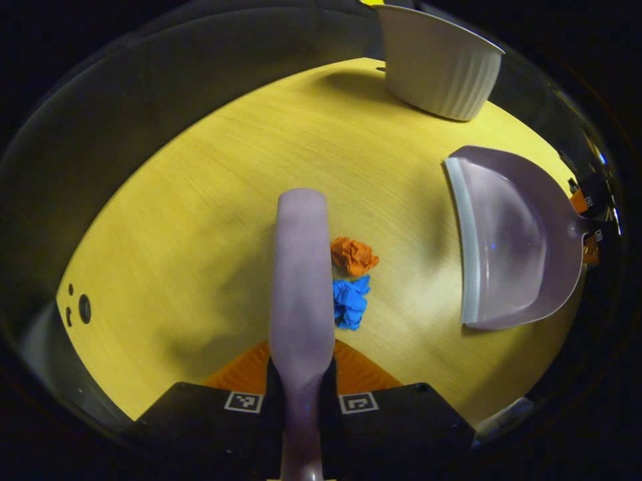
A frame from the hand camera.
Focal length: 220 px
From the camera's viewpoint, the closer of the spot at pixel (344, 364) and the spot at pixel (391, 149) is the spot at pixel (344, 364).
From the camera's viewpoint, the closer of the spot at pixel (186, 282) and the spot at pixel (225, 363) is the spot at pixel (225, 363).
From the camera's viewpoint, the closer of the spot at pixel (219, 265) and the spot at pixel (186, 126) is the spot at pixel (219, 265).
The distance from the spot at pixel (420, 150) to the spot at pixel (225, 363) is thirty-five centimetres.
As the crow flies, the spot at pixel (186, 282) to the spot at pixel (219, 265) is four centimetres.
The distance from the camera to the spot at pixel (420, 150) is twenty-three centimetres.
